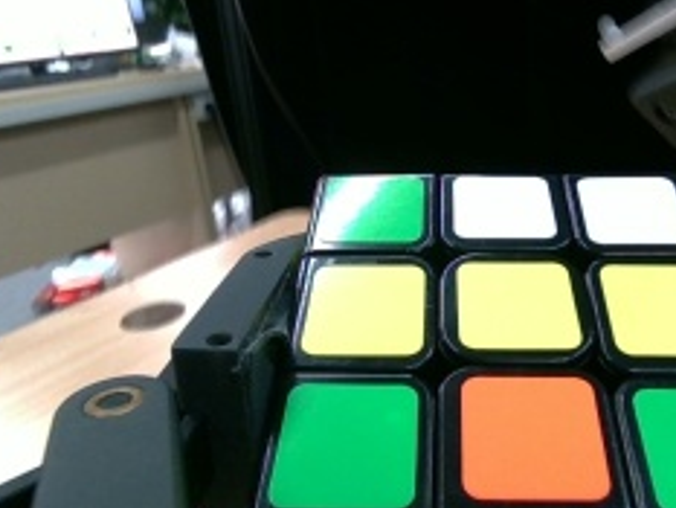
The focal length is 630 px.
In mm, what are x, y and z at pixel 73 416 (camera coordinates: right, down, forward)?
(-28, 18, 73)

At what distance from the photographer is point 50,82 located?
6.286ft

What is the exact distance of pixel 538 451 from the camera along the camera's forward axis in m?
0.068

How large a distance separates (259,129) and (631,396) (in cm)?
153.9

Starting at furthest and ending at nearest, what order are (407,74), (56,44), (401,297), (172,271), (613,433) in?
(56,44) > (407,74) > (172,271) > (401,297) > (613,433)

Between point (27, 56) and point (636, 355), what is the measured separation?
7.230 ft

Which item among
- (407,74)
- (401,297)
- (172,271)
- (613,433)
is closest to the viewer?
(613,433)

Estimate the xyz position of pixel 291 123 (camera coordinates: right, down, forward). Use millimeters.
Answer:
(-106, -316, 1564)

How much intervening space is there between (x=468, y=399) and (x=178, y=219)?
196.3cm

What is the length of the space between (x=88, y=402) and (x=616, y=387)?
6.3cm

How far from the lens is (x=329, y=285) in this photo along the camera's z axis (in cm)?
9.1

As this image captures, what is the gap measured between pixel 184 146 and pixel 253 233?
1327 millimetres

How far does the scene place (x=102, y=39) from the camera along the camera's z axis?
6.948 ft

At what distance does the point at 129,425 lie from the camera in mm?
70

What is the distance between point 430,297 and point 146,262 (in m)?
2.180

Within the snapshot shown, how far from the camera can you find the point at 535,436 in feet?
0.227

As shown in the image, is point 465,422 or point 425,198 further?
point 425,198

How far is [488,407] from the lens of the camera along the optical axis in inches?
2.87

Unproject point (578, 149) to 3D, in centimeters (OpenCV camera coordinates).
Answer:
(46.3, -20.2, 116.1)

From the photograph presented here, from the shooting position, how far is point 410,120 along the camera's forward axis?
1388mm

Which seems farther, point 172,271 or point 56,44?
point 56,44

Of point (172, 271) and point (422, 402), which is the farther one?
point (172, 271)

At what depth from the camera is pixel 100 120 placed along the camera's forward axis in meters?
1.745
